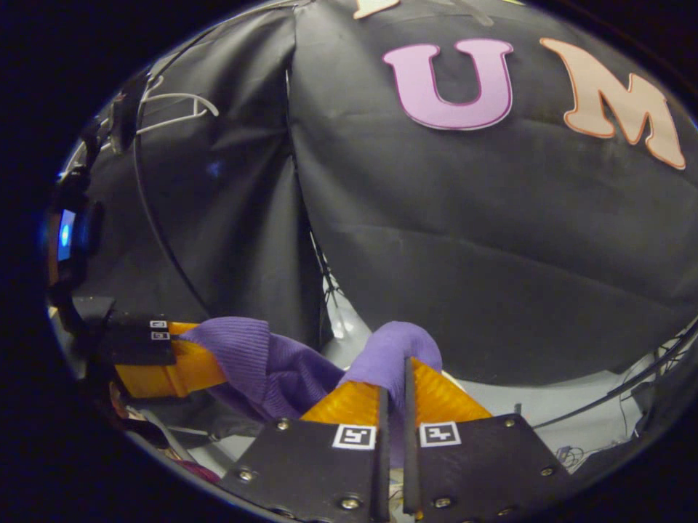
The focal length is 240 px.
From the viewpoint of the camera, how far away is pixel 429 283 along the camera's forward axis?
0.571 metres

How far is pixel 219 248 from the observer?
0.555 metres

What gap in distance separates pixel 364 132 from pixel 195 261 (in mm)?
547

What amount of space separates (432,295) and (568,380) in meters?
0.688

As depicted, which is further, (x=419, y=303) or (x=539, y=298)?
(x=419, y=303)

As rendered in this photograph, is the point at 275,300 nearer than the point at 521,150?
No

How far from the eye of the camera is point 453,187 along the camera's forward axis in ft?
1.363

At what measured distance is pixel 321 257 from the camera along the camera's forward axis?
0.787 meters

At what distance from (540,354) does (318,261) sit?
821 millimetres

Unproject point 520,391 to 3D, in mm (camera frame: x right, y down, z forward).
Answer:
(655, 607, 590)

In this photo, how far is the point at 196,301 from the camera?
534mm

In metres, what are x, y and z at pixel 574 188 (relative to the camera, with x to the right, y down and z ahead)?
(0.404, -0.165, 0.252)

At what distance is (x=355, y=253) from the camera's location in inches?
26.15

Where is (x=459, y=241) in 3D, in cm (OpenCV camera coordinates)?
(24.2, -5.2, 46.4)

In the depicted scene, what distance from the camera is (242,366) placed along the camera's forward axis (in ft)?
0.408

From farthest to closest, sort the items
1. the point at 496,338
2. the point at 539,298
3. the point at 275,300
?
the point at 275,300 → the point at 496,338 → the point at 539,298

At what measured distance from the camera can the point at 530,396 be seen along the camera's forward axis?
1.814 feet

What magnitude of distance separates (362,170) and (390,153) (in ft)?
0.278

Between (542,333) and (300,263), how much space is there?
29.98 inches

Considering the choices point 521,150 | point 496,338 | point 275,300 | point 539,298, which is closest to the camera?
point 521,150

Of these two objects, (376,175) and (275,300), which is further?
(275,300)

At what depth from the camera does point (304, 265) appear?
74.4 centimetres

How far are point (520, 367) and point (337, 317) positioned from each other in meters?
0.799
